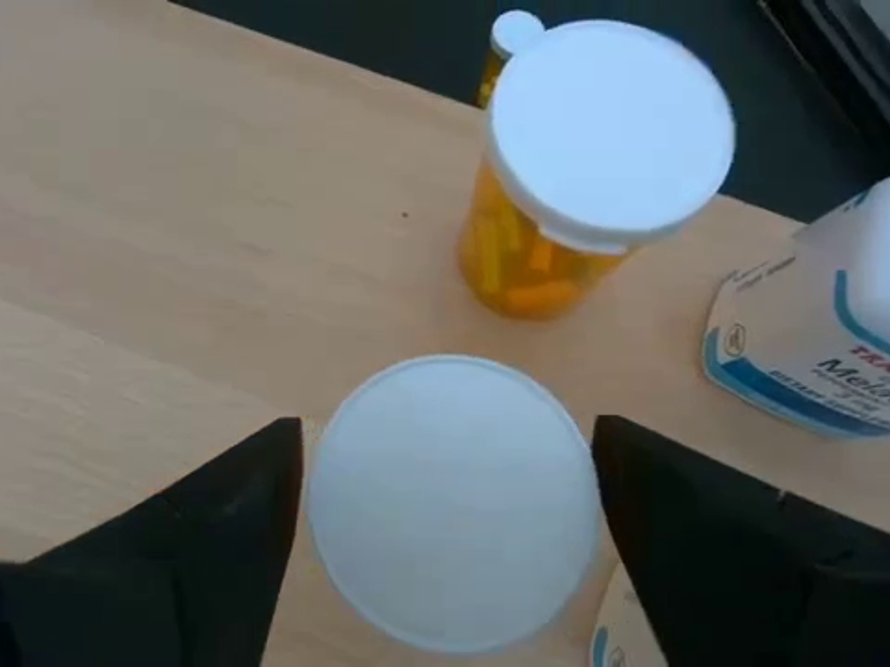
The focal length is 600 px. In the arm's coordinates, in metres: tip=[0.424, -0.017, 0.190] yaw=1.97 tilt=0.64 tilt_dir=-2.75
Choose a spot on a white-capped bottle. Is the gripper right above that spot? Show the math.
White-capped bottle: pixel (451, 501)
Going straight down, the gripper lands at: (446, 439)
Offset right in the image ~ -0.001 m
Offset up in the image ~ -0.012 m
Image right, in the arm's axes = (cos(yaw), sin(yaw)) = (cos(1.97), sin(1.97)) = (-0.389, 0.921)
Image up, in the arm's axes = (-sin(yaw), cos(yaw)) = (-0.921, -0.389)
Move = offset right * image right + offset up * image up = -0.001 * (-0.389, 0.921) + (-0.012) * (-0.921, -0.389) = (0.011, 0.004) m
Target = tip + move = (0.424, -0.017) + (0.011, 0.004) = (0.435, -0.013) m
Distance to move = sqrt(0.011**2 + 0.004**2) = 0.012 m
Lined up (within 0.02 m)? 0.012 < 0.02, so yes
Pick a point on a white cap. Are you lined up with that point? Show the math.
White cap: pixel (581, 176)
Going straight down, the gripper lands at: (446, 439)
Offset right in the image ~ 0.024 m
Offset up in the image ~ 0.045 m
Image right, in the arm's axes = (cos(yaw), sin(yaw)) = (cos(1.97), sin(1.97)) = (-0.389, 0.921)
Image up, in the arm's axes = (-sin(yaw), cos(yaw)) = (-0.921, -0.389)
Move = offset right * image right + offset up * image up = 0.024 * (-0.389, 0.921) + 0.045 * (-0.921, -0.389) = (-0.051, 0.005) m
Target = tip + move = (0.424, -0.017) + (-0.051, 0.005) = (0.373, -0.012) m
Distance to move = sqrt((-0.051)**2 + 0.005**2) = 0.051 m
Lined up (within 0.02 m)? 0.051 >= 0.02, so no
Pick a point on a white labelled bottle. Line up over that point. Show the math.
White labelled bottle: pixel (868, 315)
Going straight down, the gripper lands at: (446, 439)
Offset right in the image ~ 0.081 m
Offset up in the image ~ 0.022 m
Image right, in the arm's axes = (cos(yaw), sin(yaw)) = (cos(1.97), sin(1.97)) = (-0.389, 0.921)
Image up, in the arm's axes = (-sin(yaw), cos(yaw)) = (-0.921, -0.389)
Move = offset right * image right + offset up * image up = 0.081 * (-0.389, 0.921) + 0.022 * (-0.921, -0.389) = (-0.052, 0.066) m
Target = tip + move = (0.424, -0.017) + (-0.052, 0.066) = (0.372, 0.049) m
Distance to move = sqrt((-0.052)**2 + 0.066**2) = 0.084 m
Lined up before the move (within 0.02 m)? 0.084 >= 0.02, so no
